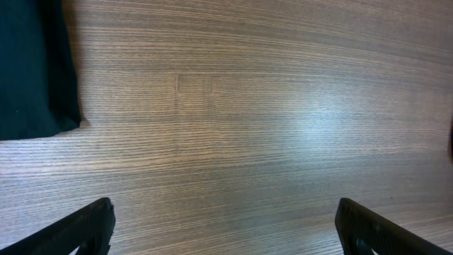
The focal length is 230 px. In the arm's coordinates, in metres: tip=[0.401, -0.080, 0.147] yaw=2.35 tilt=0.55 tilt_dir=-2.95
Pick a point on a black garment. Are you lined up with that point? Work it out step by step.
Black garment: pixel (39, 113)
Spot straight below the gripper: (178, 157)
Error right in the image ≈ -0.113 m
Error up in the image ≈ 0.042 m
Image right, in the arm's axes = (cos(yaw), sin(yaw)) = (cos(2.35), sin(2.35)) = (-0.703, 0.711)
Image up, in the arm's axes = (-sin(yaw), cos(yaw)) = (-0.711, -0.703)
Move = error right · image right + error up · image up = -0.113 · (-0.703, 0.711) + 0.042 · (-0.711, -0.703) = (0.050, -0.110) m
New position = tip + move = (0.401, -0.080) + (0.050, -0.110) = (0.451, -0.190) m
Distance to move = √(0.050² + (-0.110)²) = 0.121 m
Lined up (within 0.02 m)? 0.121 ≥ 0.02, so no
